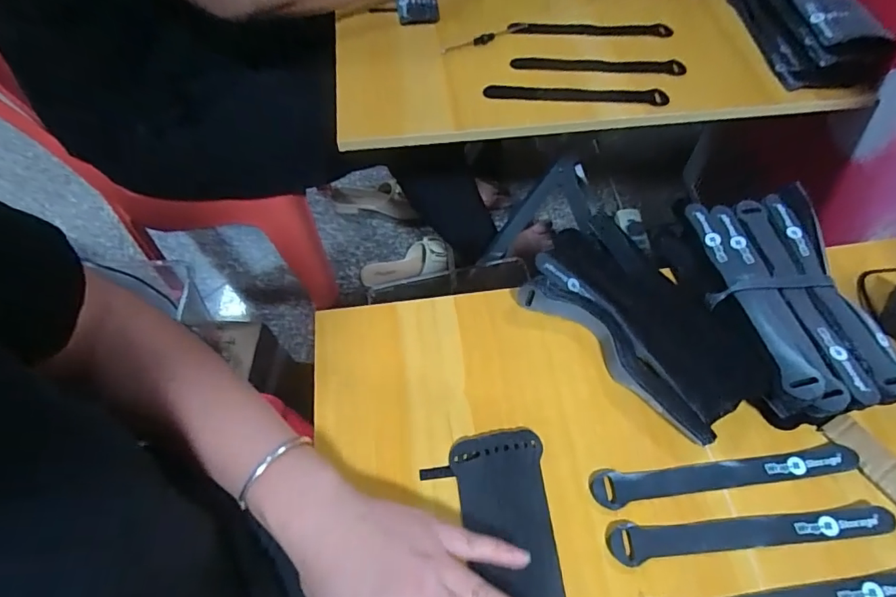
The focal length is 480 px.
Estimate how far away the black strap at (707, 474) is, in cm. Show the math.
Opposite edges: (591, 492), (858, 459)
Real size ≈ 20.0 cm
Apparent size = sqrt((858 - 591)^2 + (492 - 459)^2) = 269 px
Distance = focal length * real size / apparent size = 480 * 20.0 / 269 = 35.7 cm
